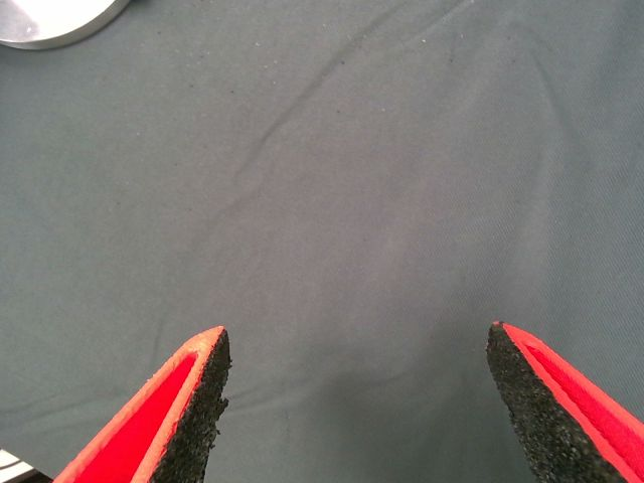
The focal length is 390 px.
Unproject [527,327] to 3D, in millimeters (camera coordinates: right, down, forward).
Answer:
(91, 35, 172)

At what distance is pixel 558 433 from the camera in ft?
0.230

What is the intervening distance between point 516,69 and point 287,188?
0.382 ft

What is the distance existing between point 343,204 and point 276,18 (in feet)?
0.310

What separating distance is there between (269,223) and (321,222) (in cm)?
2.5

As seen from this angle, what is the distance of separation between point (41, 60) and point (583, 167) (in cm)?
26.8

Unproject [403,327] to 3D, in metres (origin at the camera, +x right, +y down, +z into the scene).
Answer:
(0.036, 0.036, 0.178)

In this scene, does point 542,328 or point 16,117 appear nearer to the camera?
point 542,328

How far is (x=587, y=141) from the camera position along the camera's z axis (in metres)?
0.169

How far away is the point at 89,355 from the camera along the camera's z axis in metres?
0.193

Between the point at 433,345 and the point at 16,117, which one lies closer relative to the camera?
the point at 433,345

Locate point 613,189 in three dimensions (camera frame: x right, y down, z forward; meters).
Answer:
(0.127, -0.026, 0.168)

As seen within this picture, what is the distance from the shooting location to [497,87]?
17.3cm

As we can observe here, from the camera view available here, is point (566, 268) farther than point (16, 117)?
No

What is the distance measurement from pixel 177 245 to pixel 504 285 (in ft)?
0.504

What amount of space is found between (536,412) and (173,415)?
70 millimetres

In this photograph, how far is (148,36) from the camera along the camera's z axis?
18.9 cm

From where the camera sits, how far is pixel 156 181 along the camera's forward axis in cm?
18.9

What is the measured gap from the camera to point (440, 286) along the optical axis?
0.176m

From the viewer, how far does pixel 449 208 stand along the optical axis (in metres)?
0.176

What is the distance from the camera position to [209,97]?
0.186 meters
